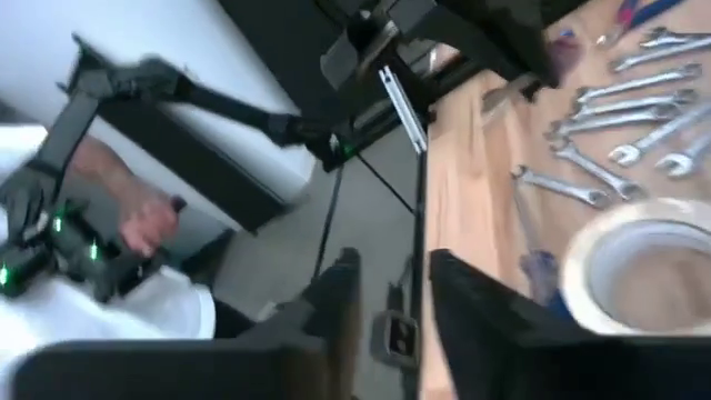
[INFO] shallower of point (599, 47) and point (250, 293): point (599, 47)
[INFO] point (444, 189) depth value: 50 cm
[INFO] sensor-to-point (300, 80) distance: 264 cm
